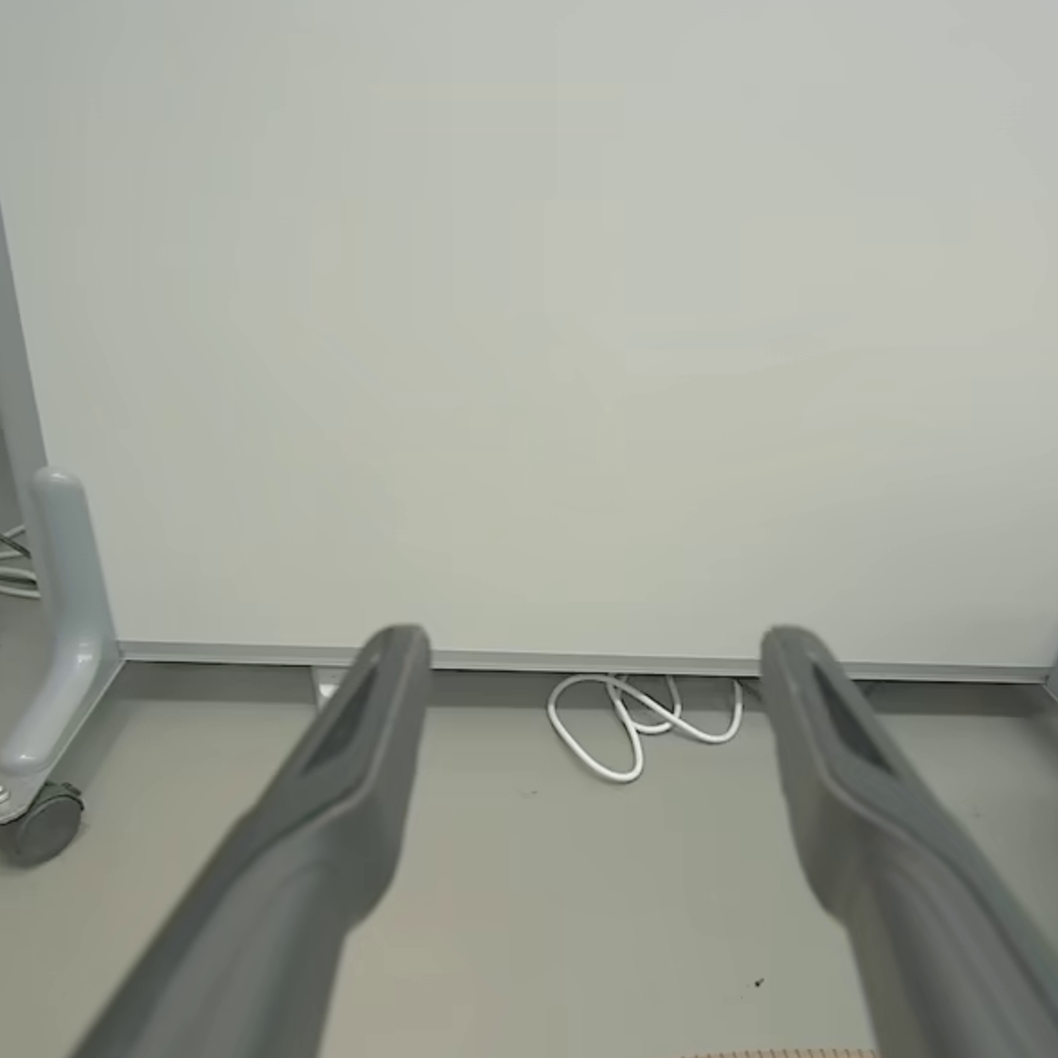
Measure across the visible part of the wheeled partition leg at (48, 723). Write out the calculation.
True span: about 28.3 cm
Opposite edges: (23, 863), (88, 506)
Span in the image = sqrt((88 - 23)^2 + (863 - 506)^2) = 363 px
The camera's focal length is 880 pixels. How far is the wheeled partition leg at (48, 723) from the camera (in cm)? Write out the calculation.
Depth = focal length * true span / span in the image = 880 * 28.3 / 363 = 68.6 cm
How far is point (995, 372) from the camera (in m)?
0.731
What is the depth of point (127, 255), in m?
0.619
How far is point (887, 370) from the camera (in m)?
0.721
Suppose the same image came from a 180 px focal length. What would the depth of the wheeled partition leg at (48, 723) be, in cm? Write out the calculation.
Depth = focal length * true span / span in the image = 180 * 28.3 / 363 = 14.0 cm
